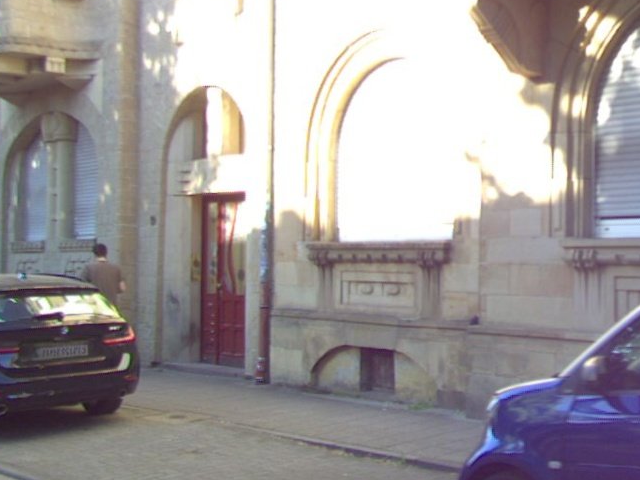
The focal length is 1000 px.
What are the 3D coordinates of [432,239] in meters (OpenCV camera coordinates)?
(1.22, 0.00, 10.65)

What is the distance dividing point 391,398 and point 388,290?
3.71 feet

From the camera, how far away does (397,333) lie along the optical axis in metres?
10.5

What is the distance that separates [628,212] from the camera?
27.1 feet

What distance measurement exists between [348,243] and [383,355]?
1.26 metres

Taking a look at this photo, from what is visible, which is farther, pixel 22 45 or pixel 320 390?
pixel 22 45

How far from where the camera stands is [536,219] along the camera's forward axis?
875cm

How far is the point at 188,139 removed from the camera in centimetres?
1447

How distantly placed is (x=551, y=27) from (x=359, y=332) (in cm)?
399

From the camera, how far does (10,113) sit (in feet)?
58.9

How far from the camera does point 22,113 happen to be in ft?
57.7

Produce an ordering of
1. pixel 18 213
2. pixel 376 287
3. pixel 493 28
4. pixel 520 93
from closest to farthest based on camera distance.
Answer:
pixel 493 28, pixel 520 93, pixel 376 287, pixel 18 213

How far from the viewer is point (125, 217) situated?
14999 millimetres

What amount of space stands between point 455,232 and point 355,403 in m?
2.03

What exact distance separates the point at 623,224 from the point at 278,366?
5.19 meters

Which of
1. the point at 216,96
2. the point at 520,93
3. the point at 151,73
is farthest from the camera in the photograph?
the point at 151,73

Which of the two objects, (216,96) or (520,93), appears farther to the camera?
(216,96)

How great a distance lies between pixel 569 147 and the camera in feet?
28.0

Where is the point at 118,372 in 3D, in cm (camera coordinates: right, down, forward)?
(-183, 122, 991)

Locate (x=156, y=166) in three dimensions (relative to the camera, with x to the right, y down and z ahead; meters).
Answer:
(-2.21, -0.99, 14.71)

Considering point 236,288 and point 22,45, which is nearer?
point 236,288

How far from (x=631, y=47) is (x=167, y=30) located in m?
7.93

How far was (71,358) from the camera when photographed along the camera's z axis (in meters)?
9.74
